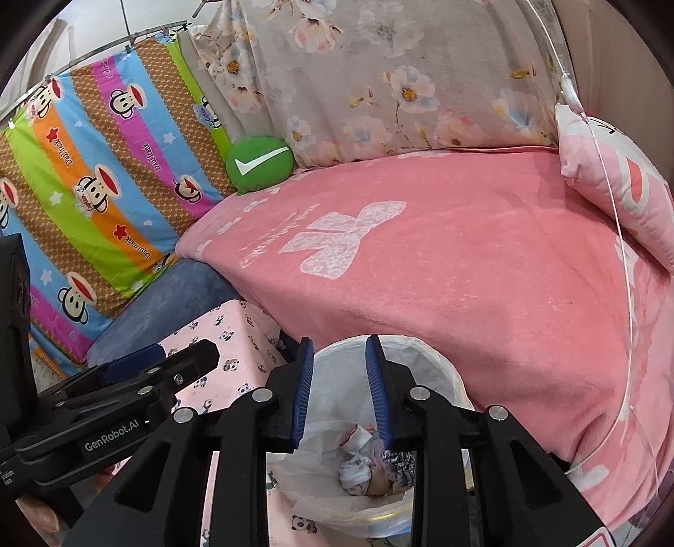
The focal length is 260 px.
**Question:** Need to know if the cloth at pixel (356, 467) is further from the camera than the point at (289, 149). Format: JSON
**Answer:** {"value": false}

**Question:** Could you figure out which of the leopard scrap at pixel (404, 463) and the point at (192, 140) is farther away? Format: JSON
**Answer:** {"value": "point at (192, 140)"}

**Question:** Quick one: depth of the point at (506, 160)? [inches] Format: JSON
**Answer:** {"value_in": 21.8}

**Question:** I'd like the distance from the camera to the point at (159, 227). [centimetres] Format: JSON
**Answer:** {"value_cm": 95.4}

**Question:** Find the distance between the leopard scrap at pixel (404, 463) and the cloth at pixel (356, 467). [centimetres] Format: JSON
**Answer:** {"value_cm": 9.0}

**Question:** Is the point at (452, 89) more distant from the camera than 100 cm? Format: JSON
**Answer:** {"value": false}

